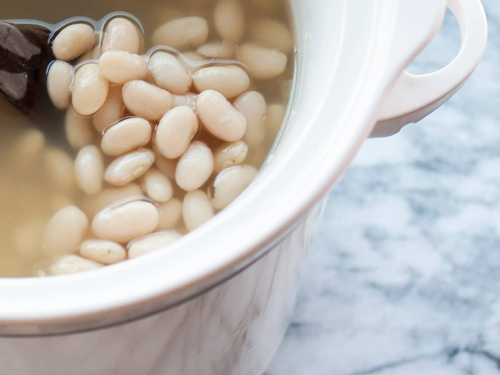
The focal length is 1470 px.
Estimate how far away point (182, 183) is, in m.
0.486
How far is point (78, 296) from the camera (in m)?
0.372
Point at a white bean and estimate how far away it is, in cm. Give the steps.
Position in the image: (126, 220)
Edge pixels: (92, 229), (158, 213)
Apparent size = √((158 - 92)² + (229 - 213)²) = 68 px
True size ≈ 2.2 cm
Depth = focal length · true size / apparent size = 1470 · 2.2 / 68 = 47.6 cm
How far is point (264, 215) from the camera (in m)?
0.386
